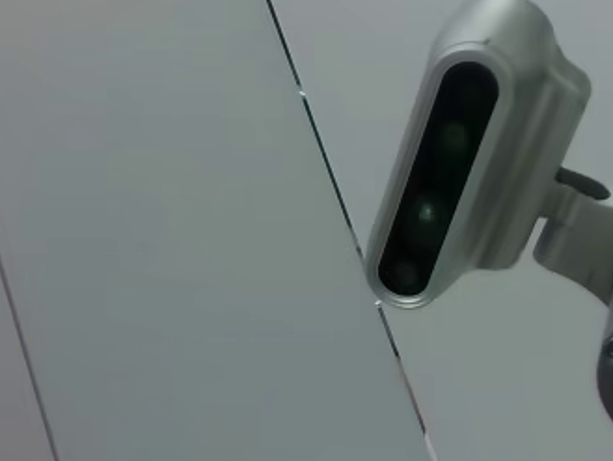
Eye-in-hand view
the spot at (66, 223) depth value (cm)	62
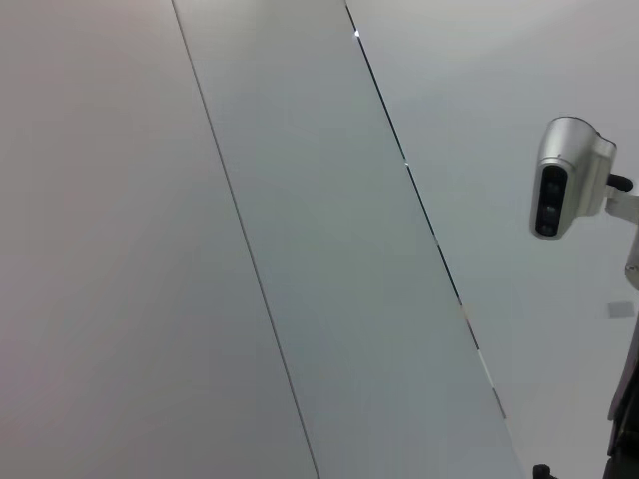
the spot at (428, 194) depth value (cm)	91
